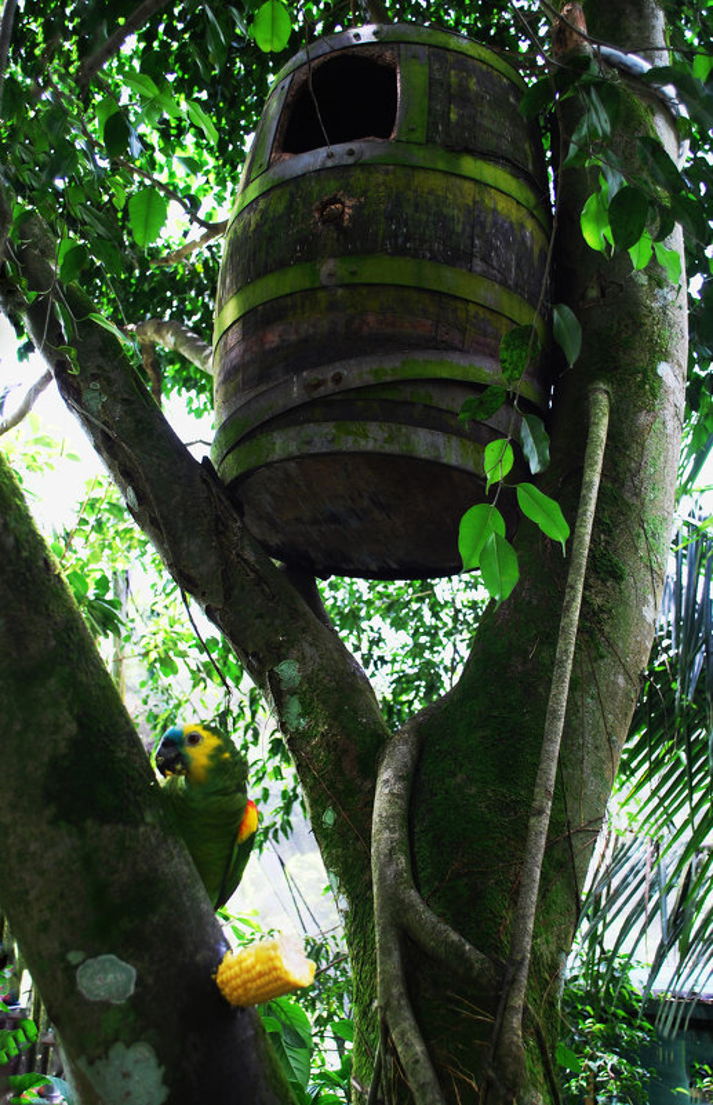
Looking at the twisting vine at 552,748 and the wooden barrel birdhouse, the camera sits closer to the twisting vine.
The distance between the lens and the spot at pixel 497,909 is one hundred fifty-three centimetres.
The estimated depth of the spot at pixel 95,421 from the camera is one hundred ninety-seven centimetres.
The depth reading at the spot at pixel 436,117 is one hundred ninety-six centimetres.
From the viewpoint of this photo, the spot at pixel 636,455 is one hundred eighty-seven centimetres away.
